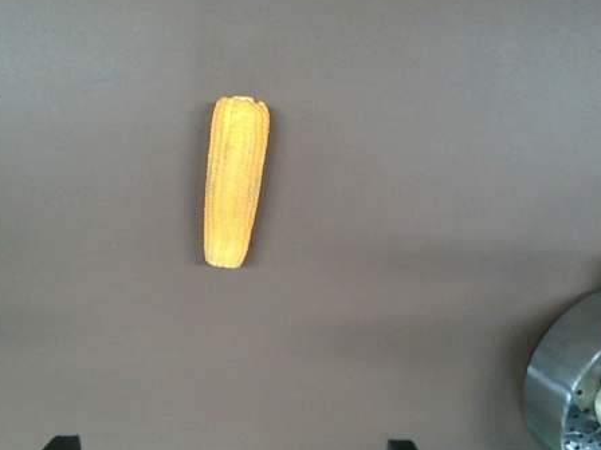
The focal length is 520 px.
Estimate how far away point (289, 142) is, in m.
0.491
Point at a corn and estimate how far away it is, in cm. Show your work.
Position in the image: (235, 181)
Endpoints: (225, 268), (243, 96)
Apparent size = sqrt((243 - 225)^2 + (268 - 96)^2) = 173 px
Real size: about 15.4 cm
Distance = focal length * real size / apparent size = 520 * 15.4 / 173 = 46.3 cm
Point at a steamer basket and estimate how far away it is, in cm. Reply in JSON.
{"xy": [558, 382], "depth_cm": 49.5}
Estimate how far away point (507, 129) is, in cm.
49.4
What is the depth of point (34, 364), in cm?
53.8
